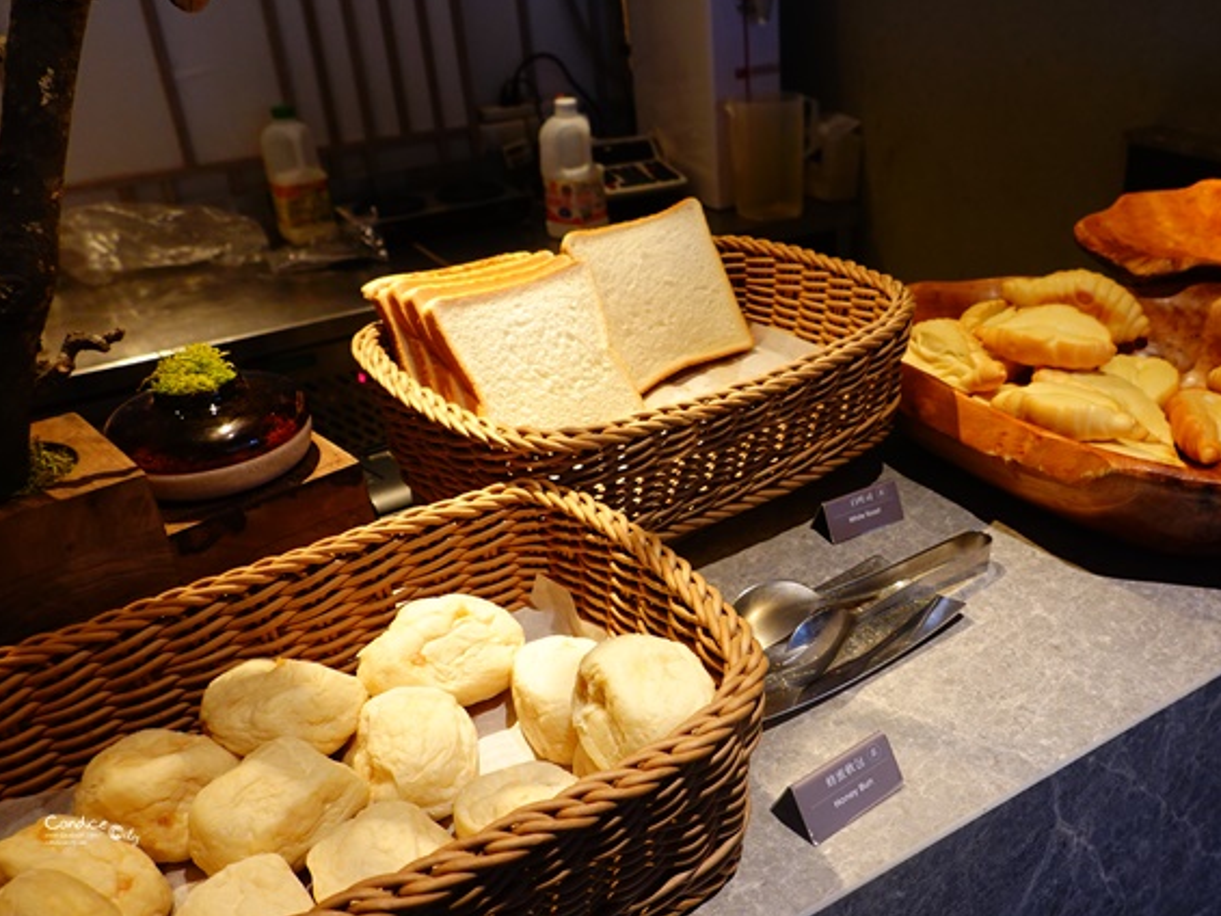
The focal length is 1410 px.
Q1. Taking depth into account, what's the distance between the metal tongs seen at (854, 618) and pixel (316, 497) (meters)? No need to be exact. Just the number.
A1. 0.40

Q2. Taking depth into account, what's the distance between the wooden serving bowl seen at (1189, 500) and pixel (841, 845) (meters)? No need to be exact. Just the number.
A2. 0.34

Q3. Taking depth into account, what's the distance between the wicker basket seen at (688, 435) and pixel (541, 510) (meters)? No need to be exact. Just the number.
A3. 0.11

Q4. I want to know how far the wicker basket seen at (688, 435) is from the camera. Measure in meters. No need to be exact. Just the number.
A4. 0.96

Q5. Where along the depth axis is the wooden serving bowl seen at (1189, 500), counting from the camera (meters)? No need to be exact. Just the number.
A5. 0.96

